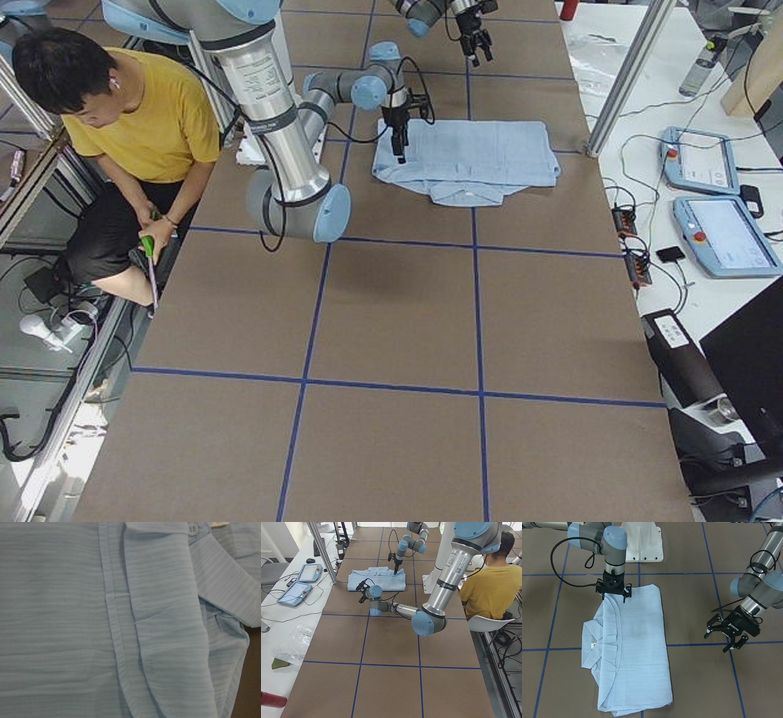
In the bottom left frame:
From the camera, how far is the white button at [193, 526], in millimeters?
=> 229 mm
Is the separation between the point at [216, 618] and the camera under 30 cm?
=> yep
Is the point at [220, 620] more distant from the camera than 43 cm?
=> nope
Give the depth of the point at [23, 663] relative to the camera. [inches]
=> 7.3 in
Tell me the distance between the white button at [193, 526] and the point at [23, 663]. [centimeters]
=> 19.6 cm
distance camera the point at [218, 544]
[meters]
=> 0.229 m
